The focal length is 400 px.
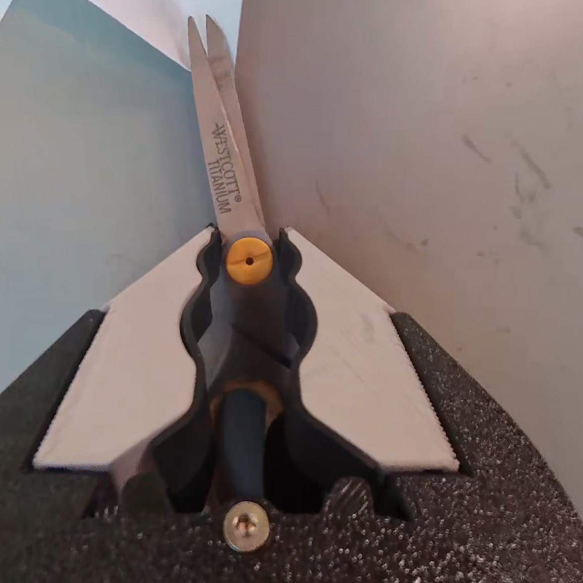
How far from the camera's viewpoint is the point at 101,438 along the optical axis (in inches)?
2.57

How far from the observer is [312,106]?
0.159 metres

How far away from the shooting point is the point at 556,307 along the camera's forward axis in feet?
0.534

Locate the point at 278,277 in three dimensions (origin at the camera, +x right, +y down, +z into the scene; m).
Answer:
(-0.007, -0.006, 0.155)

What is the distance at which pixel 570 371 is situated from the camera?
6.38 inches

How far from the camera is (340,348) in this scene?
0.088 meters

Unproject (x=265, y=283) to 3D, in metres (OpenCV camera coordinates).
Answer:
(-0.011, -0.004, 0.155)

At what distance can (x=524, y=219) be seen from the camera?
0.536ft

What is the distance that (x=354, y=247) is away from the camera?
0.519 ft

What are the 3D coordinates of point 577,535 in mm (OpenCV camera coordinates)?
(39, 33, 61)

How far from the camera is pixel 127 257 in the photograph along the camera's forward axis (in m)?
0.151

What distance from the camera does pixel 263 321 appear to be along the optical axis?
15.4 cm

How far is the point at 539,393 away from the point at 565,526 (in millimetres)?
112
